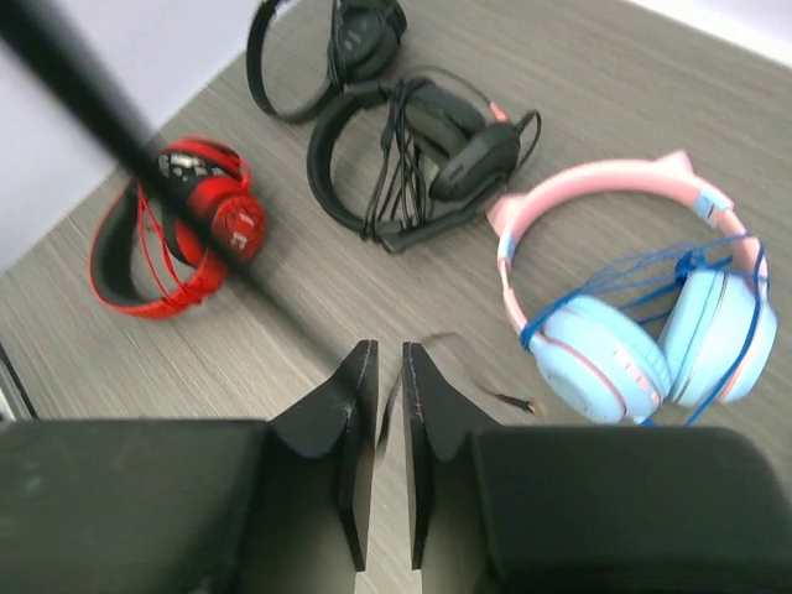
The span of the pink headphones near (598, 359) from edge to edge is 0.170 m.
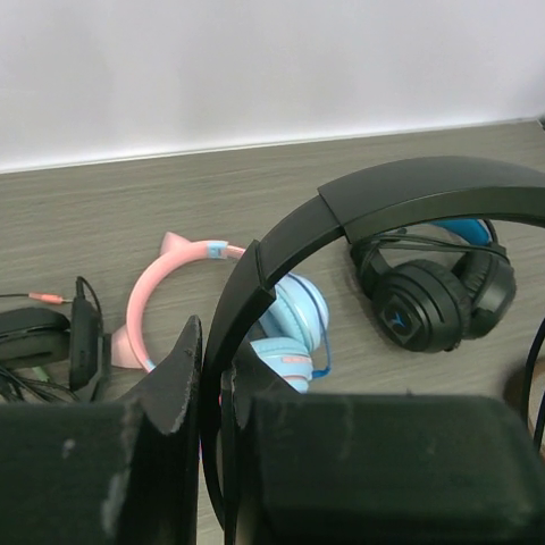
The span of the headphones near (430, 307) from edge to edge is 0.148 m.
